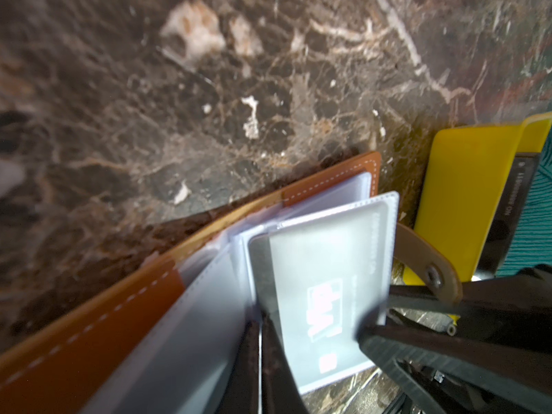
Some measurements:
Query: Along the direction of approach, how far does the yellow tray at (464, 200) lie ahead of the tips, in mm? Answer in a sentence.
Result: The along-axis distance from the fingertips to the yellow tray at (464, 200) works out to 61 mm.
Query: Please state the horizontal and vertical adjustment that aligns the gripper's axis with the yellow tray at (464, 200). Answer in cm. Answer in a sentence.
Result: To center the yellow tray at (464, 200) on the tool axis, the gripper moves 12.6 cm to the right and 2.5 cm up.
